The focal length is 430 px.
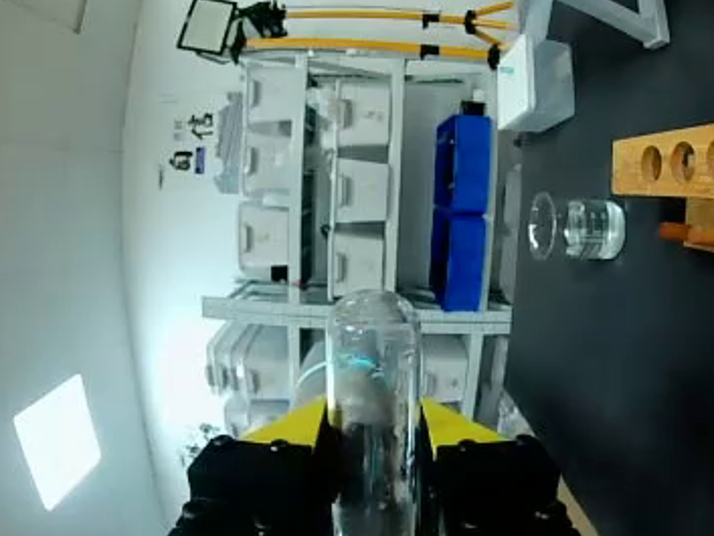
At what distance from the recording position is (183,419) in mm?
2671

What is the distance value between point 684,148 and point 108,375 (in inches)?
113.32

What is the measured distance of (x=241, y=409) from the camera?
2066 millimetres

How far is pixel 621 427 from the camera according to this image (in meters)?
0.33

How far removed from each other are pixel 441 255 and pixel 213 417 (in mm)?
1836

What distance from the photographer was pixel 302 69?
5.513 ft

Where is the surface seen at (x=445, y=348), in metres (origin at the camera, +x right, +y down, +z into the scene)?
(0.428, 0.395, 2.018)

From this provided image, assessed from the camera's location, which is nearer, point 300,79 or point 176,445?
point 300,79

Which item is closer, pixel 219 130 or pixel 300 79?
pixel 300 79

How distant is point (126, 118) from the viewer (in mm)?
2323

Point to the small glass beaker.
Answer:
(581, 227)

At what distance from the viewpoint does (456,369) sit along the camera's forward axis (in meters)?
1.92

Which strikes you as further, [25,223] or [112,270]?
[112,270]

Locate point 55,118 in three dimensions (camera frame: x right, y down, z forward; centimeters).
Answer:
(-155.5, -73.6, 168.5)

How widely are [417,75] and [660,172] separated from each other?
6.986ft

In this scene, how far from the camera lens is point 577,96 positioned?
1.435 ft

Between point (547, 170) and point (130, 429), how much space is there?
9.886 ft

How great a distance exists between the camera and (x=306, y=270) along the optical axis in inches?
84.95
